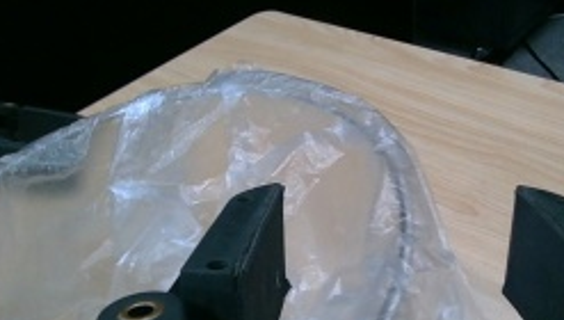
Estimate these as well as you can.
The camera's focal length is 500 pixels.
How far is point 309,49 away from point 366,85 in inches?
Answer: 4.6 inches
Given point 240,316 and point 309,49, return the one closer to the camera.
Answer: point 240,316
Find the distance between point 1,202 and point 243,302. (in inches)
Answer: 6.3 inches
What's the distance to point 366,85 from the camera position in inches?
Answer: 19.3 inches
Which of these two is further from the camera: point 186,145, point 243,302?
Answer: point 186,145
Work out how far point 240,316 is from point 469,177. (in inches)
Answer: 12.6 inches
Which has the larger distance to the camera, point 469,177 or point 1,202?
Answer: point 469,177
